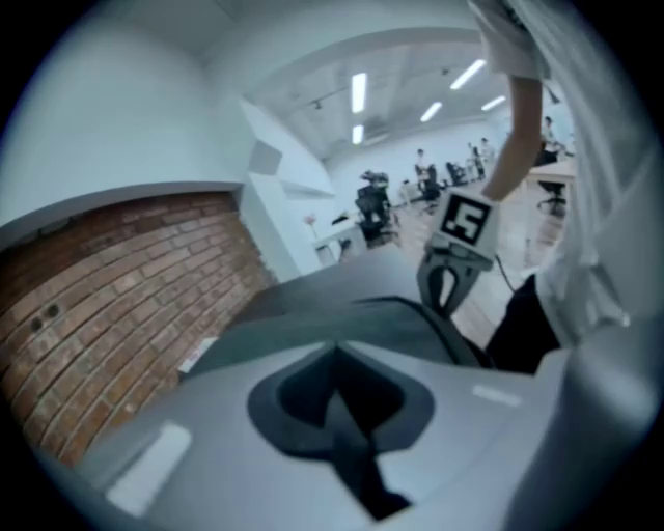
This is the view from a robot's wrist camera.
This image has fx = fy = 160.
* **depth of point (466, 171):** 3.60 meters
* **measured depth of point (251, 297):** 0.82 meters
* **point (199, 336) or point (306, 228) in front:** point (199, 336)
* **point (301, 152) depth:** 2.57 meters
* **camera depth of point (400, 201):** 4.70 meters
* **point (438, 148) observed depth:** 3.78 meters
